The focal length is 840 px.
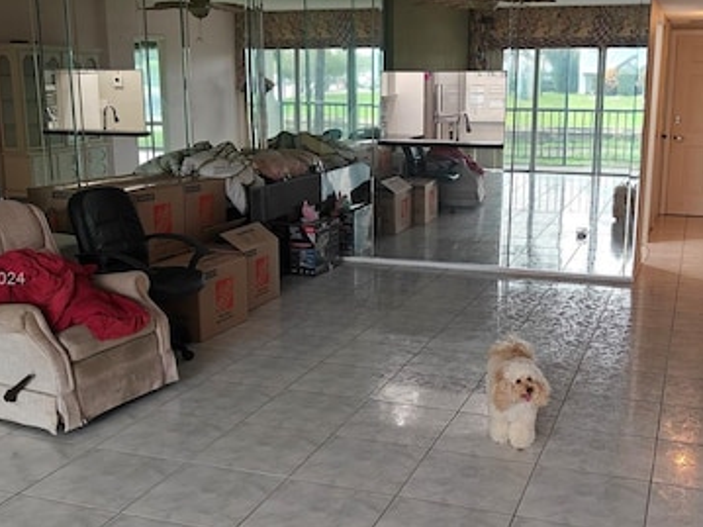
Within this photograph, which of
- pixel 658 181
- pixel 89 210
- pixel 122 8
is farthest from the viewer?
pixel 658 181

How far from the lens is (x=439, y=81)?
22.1ft

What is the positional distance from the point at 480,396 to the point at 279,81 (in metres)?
3.86

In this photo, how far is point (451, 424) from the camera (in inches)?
146

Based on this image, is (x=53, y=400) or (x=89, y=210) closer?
(x=53, y=400)

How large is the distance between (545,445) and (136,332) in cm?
189

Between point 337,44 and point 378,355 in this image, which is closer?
point 378,355

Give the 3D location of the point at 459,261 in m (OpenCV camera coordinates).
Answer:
(0.88, -0.01, 6.83)

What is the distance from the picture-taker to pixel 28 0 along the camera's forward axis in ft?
15.8

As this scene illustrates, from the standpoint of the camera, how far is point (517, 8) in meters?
6.15

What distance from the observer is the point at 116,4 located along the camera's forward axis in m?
5.52

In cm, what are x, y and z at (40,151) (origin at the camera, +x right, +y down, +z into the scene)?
(-177, -63, 493)

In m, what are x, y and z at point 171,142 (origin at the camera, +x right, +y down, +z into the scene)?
(-1.27, -0.86, 6.05)

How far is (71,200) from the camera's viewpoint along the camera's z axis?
4410mm

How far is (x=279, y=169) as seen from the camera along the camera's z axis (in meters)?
6.49

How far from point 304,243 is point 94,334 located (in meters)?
2.94

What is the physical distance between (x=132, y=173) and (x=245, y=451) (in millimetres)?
2757

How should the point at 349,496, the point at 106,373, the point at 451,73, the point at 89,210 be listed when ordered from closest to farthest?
the point at 349,496 → the point at 106,373 → the point at 89,210 → the point at 451,73

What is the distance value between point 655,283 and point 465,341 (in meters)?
2.14

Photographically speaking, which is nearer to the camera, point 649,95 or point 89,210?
point 89,210

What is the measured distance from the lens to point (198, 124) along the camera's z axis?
6.35 metres

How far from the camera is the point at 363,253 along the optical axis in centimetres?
720

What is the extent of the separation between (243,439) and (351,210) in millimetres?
3706
